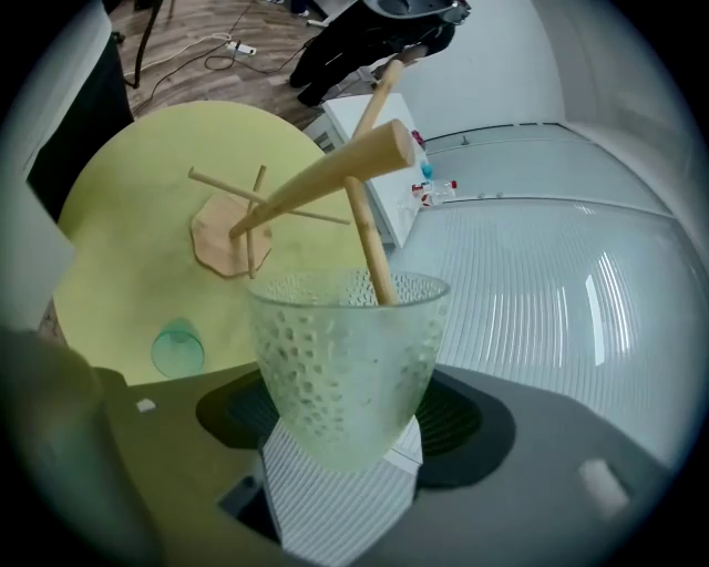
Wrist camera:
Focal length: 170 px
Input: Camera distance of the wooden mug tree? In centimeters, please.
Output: 11.9 centimetres
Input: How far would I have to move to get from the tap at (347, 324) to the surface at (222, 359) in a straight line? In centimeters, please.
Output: I can't find the tap in this picture.
